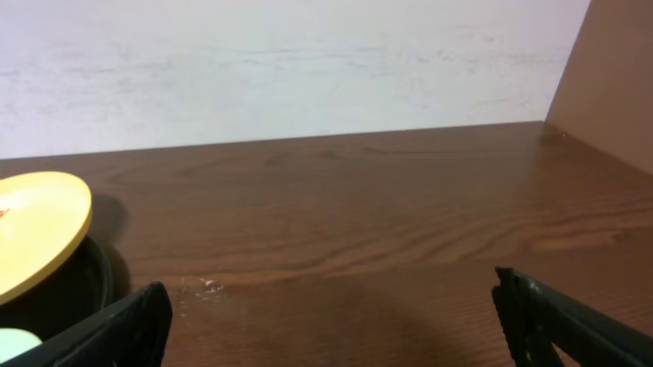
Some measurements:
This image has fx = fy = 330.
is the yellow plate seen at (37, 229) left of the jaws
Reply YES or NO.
YES.
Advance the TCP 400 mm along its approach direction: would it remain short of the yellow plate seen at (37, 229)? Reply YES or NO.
NO.
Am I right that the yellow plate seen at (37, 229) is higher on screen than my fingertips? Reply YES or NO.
YES.
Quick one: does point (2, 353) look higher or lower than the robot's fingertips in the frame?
Lower.
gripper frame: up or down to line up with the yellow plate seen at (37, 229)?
Down.
